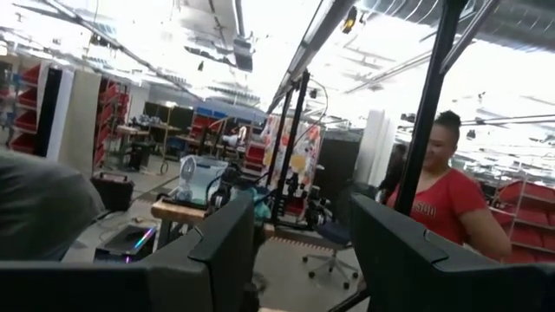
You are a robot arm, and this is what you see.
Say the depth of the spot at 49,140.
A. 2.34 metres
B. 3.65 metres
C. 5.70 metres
A

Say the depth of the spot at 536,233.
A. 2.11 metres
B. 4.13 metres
B

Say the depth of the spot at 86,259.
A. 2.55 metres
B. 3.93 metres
A

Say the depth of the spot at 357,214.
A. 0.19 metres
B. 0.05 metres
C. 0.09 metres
C

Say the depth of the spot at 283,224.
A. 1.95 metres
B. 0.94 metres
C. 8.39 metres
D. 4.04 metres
A

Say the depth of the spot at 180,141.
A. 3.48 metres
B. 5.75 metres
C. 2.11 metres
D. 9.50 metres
B

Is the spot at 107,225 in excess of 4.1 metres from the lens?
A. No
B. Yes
A

